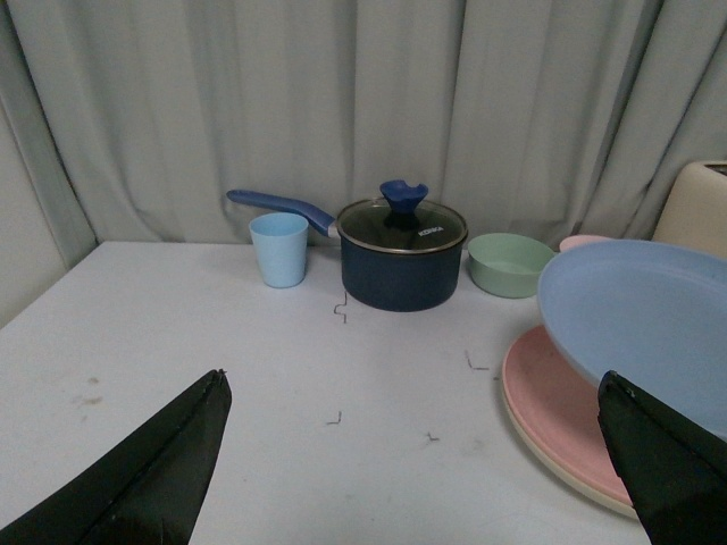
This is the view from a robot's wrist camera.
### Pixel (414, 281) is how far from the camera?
0.545 m.

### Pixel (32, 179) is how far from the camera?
0.576 m.

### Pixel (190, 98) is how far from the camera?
0.568 m.

